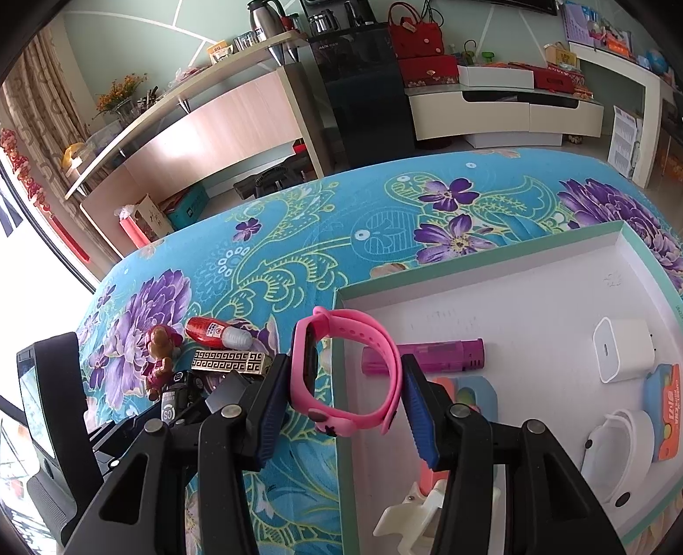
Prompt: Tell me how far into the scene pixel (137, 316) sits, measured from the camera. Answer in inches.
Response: The depth is 11.9 in.

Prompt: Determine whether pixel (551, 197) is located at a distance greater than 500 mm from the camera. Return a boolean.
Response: False

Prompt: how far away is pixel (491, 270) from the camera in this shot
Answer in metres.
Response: 0.182 m.

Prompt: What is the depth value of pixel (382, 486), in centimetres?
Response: Somewhere near 11.9 cm.

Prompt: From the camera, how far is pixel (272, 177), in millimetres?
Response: Its depth is about 989 mm.

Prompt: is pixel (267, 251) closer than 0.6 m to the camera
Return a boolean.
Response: True

